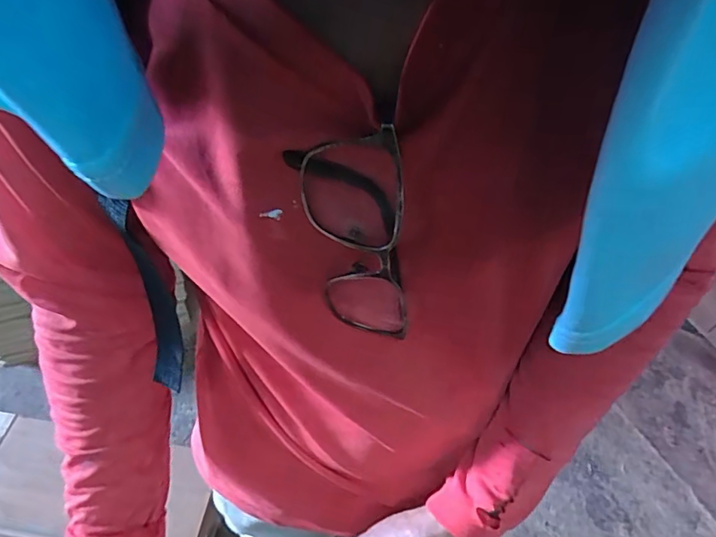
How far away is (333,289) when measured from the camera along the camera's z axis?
0.27m

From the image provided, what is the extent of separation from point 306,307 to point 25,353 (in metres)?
1.45

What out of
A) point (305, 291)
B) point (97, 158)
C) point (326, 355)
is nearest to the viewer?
point (97, 158)

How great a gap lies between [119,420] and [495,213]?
0.32 metres

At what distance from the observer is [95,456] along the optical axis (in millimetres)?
384

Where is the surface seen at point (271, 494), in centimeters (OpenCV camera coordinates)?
(-7.9, 20.7, 47.9)

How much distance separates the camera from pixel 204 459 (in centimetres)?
49.7

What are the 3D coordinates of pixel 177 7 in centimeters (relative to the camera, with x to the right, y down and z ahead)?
(-6.4, -9.2, 18.6)

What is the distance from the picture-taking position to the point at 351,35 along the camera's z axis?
0.625 ft

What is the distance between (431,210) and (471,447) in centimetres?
24.3

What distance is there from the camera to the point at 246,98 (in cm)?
19.4

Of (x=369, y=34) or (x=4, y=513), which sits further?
(x=4, y=513)

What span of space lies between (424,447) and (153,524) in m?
0.22

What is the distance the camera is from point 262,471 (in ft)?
1.47

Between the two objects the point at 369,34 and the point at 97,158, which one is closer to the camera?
the point at 97,158

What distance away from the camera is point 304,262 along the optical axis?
25.2cm

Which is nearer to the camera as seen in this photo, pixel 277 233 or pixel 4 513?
pixel 277 233

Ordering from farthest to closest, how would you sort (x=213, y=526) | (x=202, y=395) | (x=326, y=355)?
(x=213, y=526), (x=202, y=395), (x=326, y=355)

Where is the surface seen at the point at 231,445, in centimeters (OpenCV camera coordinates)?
(-10.9, 15.3, 45.2)

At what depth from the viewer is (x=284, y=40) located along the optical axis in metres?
0.18

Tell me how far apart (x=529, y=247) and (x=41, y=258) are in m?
0.29

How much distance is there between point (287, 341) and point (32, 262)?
0.18 meters

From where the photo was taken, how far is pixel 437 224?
24.1cm
